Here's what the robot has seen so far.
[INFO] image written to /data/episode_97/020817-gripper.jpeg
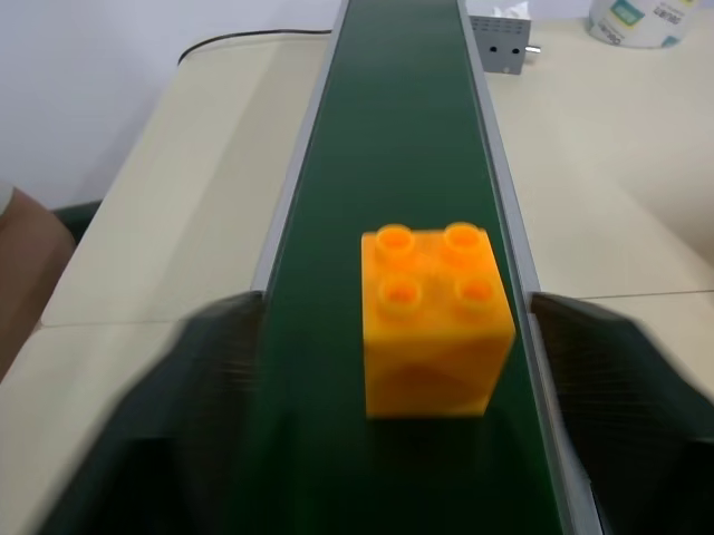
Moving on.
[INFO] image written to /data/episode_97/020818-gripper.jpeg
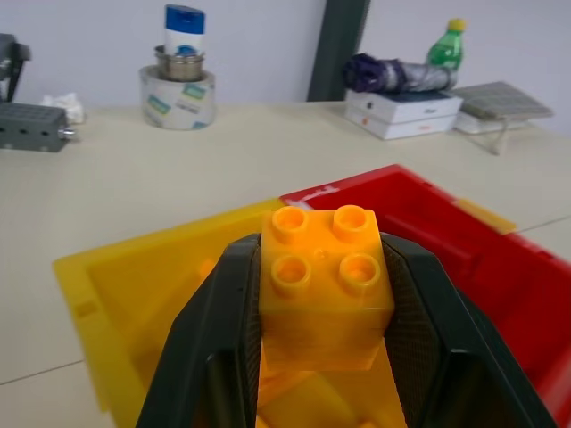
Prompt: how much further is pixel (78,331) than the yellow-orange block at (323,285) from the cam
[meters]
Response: about 0.046 metres

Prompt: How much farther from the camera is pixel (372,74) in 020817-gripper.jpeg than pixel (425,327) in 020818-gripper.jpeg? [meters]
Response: 0.174 metres

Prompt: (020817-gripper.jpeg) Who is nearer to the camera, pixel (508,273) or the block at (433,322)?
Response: the block at (433,322)

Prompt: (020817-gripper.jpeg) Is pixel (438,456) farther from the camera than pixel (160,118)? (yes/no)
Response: no

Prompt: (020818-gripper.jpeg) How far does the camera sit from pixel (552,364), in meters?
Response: about 0.184 metres

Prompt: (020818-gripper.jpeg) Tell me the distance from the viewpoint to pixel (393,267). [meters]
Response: about 0.080 metres

